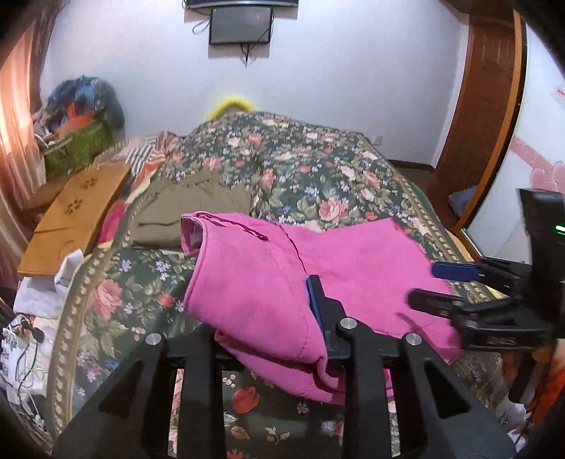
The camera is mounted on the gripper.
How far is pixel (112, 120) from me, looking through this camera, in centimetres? 106.1 centimetres.
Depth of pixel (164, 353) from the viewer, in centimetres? 5.9 centimetres.
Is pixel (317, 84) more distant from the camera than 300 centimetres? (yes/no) No.
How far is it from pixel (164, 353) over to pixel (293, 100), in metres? 1.675 metres.
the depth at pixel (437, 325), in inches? 6.0 inches.
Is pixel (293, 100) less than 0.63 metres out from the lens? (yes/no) No.
